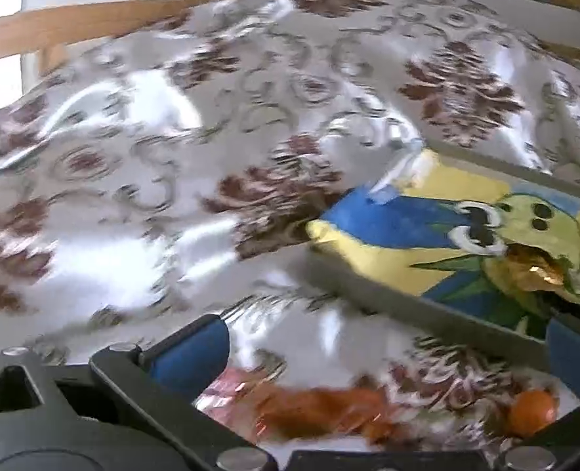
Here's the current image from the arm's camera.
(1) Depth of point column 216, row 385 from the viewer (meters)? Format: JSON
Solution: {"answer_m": 0.277}
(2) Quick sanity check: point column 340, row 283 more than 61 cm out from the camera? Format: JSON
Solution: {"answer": false}
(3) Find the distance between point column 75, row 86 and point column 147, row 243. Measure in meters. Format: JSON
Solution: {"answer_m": 0.243}
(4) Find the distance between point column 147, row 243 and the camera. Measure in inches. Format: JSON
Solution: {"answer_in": 14.5}
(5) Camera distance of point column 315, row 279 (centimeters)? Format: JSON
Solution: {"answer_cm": 40.9}
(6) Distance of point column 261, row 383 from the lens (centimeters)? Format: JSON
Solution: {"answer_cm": 28.5}
